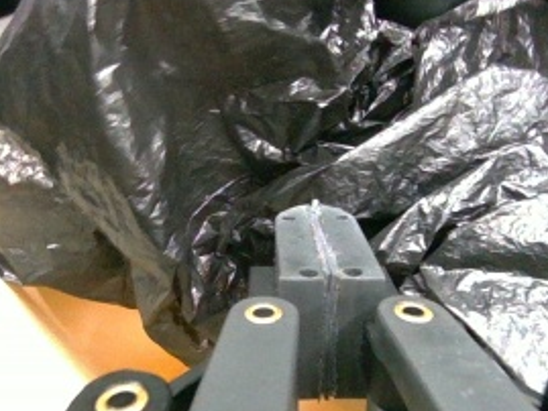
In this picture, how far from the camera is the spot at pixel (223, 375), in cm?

5.7cm.

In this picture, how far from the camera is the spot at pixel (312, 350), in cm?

8.1cm.

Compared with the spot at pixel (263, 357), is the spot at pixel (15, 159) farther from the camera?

Yep.

